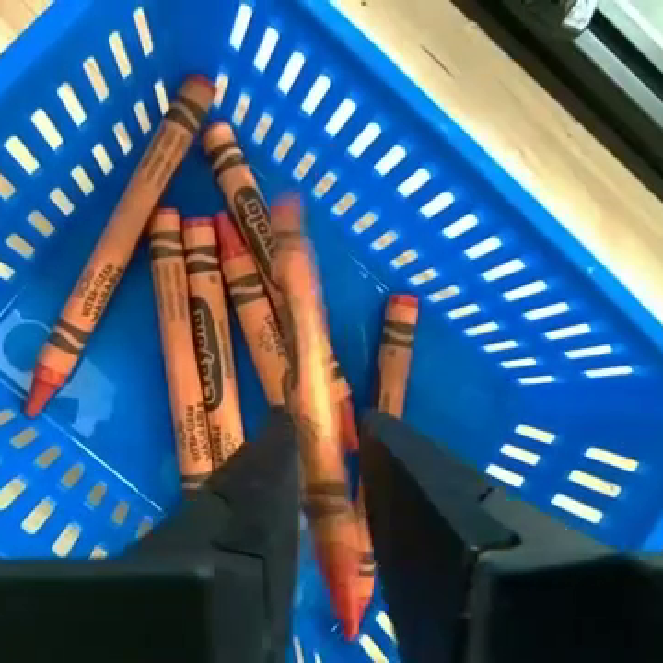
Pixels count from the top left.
Give the distance from the end effector fingertips to the blue basket near x=566, y=389.
Options: 8 cm | 5 cm
8 cm
